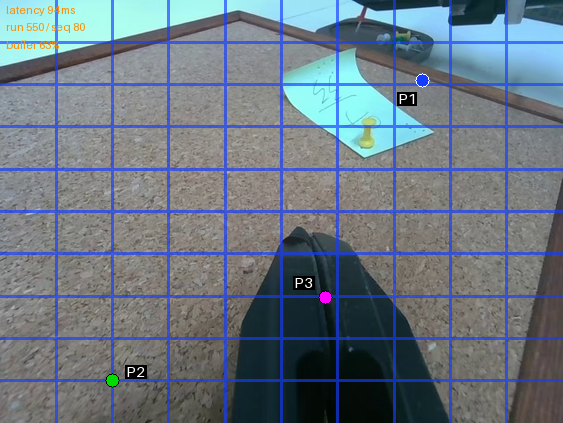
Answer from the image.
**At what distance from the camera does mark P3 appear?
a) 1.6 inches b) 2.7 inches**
b)

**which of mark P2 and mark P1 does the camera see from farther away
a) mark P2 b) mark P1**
b)

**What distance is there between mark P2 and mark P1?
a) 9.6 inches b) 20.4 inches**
a)

